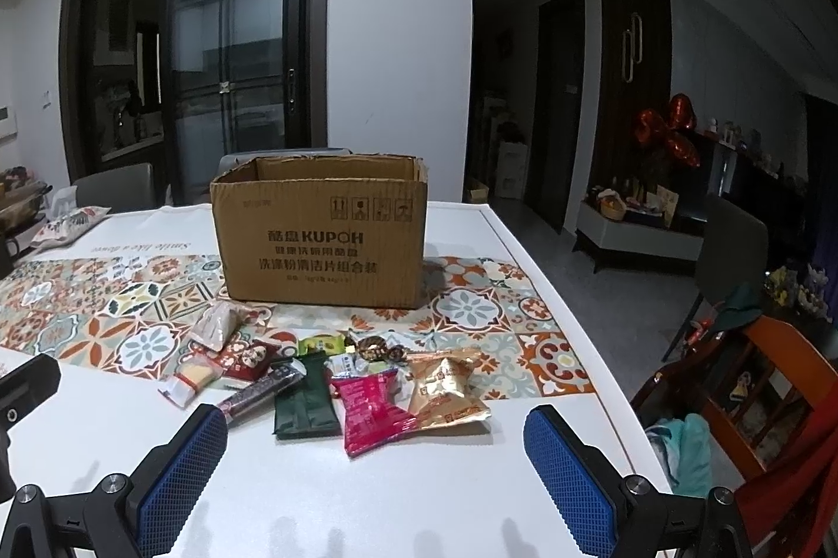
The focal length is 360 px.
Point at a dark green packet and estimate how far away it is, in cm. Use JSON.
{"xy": [303, 407], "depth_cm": 27.6}
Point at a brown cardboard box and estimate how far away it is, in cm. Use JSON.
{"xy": [306, 229], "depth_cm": 36.4}
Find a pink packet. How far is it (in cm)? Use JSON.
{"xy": [375, 423], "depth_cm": 25.0}
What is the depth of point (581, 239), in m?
2.303
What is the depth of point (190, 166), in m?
1.580
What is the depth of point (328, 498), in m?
0.218
